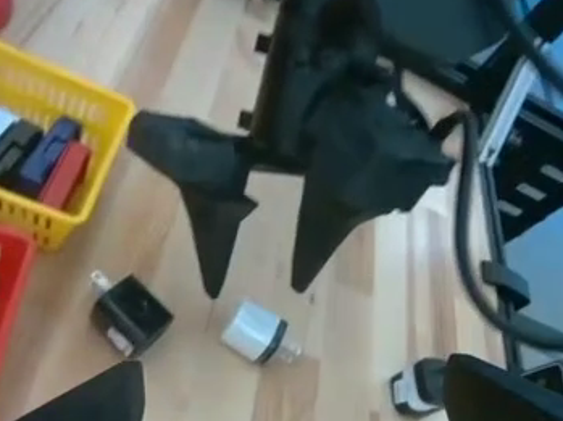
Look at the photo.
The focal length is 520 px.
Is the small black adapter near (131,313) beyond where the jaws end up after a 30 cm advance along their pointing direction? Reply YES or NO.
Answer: NO.
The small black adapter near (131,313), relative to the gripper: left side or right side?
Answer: Left.
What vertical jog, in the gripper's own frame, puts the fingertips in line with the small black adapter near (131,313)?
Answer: Down: 6.5 cm.
